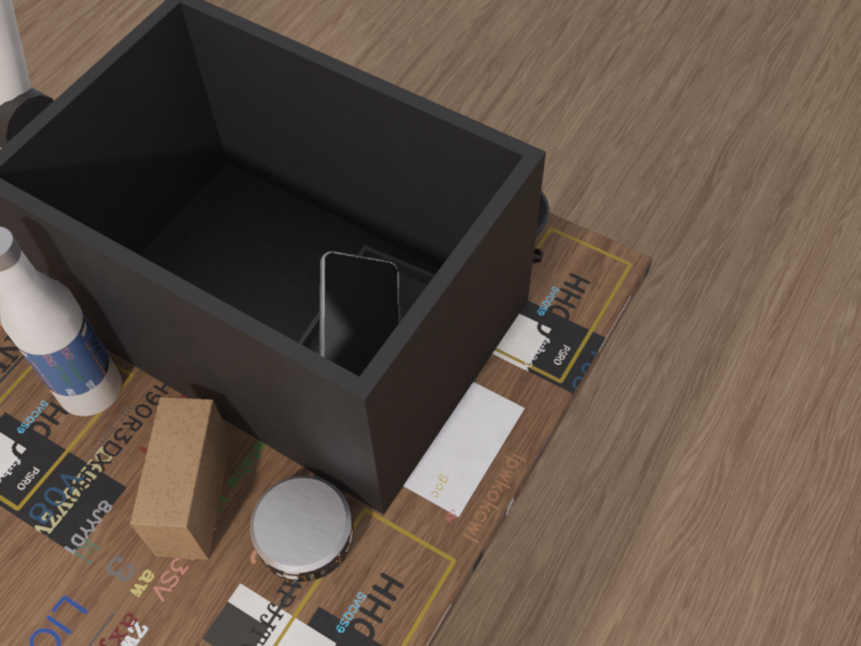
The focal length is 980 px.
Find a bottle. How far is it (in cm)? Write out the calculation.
Pixel: (55, 334)
Opposite edges: (17, 345), (75, 301)
Size in pixels = sqrt((75 - 17)^2 + (345 - 301)^2) = 73 px
Physical size: about 5.8 cm
Depth = focal length * physical size / size in pixels = 980 * 5.8 / 73 = 77.9 cm
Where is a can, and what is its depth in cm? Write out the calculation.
Pixel: (302, 528)
Opposite edges: (289, 477), (314, 579)
Size in pixels = sqrt((314 - 289)^2 + (579 - 477)^2) = 105 px
Physical size: about 8.8 cm
Depth = focal length * physical size / size in pixels = 980 * 8.8 / 105 = 82.1 cm
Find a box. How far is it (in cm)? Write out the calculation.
Pixel: (182, 479)
Opposite edges: (166, 556), (196, 398)
Size in pixels = sqrt((196 - 166)^2 + (556 - 398)^2) = 161 px
Physical size: about 13.5 cm
Depth = focal length * physical size / size in pixels = 980 * 13.5 / 161 = 82.2 cm
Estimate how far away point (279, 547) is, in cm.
80.3
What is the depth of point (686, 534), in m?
1.707
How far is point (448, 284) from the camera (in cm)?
71.4
